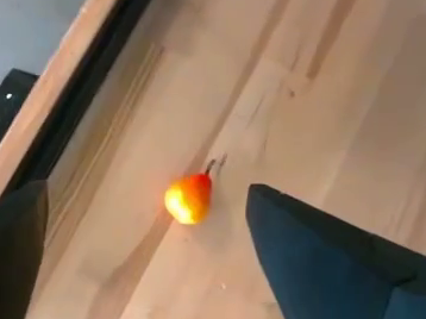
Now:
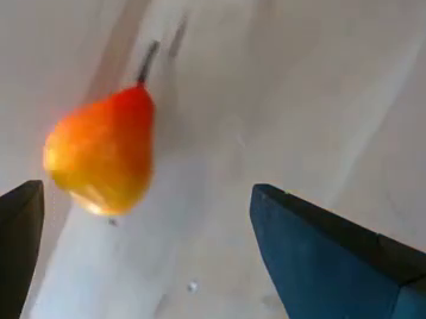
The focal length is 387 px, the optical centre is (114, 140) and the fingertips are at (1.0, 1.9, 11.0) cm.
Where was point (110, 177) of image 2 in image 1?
[191, 206]
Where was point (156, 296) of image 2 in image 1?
[204, 288]
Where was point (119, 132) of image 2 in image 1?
[198, 187]
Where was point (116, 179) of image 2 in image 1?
[193, 206]
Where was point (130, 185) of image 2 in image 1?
[200, 210]
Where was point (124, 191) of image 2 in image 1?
[196, 213]
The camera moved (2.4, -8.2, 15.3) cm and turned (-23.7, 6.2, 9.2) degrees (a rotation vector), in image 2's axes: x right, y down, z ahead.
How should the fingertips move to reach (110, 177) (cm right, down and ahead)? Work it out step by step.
Same point in image 1: (191, 206)
Lens distortion: small
Corrected for the turn = (191, 206) rotated by (23.7, -6.2, -9.2) degrees = (145, 34)
Shift in y = 34 − 177 = -143 px
Pixels from centre = 34 − 140 = -106 px
Depth = (focal length × move down − pixels from centre × move ahead) / shift = (387 × (-8.2) − (-106) × 15.3) / (-143) = (-3173.4 − (-1621.8)) / (-143) = -1551.6 / (-143) = 10.9 cm
Right of the camera = (x − centre x) × depth / focal length = (110 − 114) × 10.9 / 387 = -0.1 cm
Down from the camera = (y − centre y) × depth / focal length = (177 − 140) × 10.9 / 387 = 1.0 cm
Offset = (right, down, depth) − fingertips = (-0.1, 1.0, 10.9) − (1.0, 1.9, 11.0) = (-1.1, -0.9, -0.1) cm
If I closed now, would that point be between the fingertips? yes
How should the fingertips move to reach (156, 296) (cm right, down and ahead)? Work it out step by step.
Same point in image 1: (204, 288)
Lens distortion: small
Corrected for the turn = (204, 288) rotated by (23.7, -6.2, -9.2) degrees = (165, 109)
Shift in y = 109 − 296 = -187 px
Pixels from centre = 109 − 140 = -31 px
Depth = (focal length × move down − pixels from centre × move ahead) / shift = (387 × (-8.2) − (-31) × 15.3) / (-187) = (-3173.4 − (-474.3)) / (-187) = -2699.1 / (-187) = 14.4 cm
Right of the camera = (x − centre x) × depth / focal length = (156 − 114) × 14.4 / 387 = 1.6 cm
Down from the camera = (y − centre y) × depth / focal length = (296 − 140) × 14.4 / 387 = 5.8 cm
Offset = (right, down, depth) − fingertips = (1.6, 5.8, 14.4) − (1.0, 1.9, 11.0) = (0.6, 3.9, 3.4) cm
If I closed now, would that point be between the fingertips? no
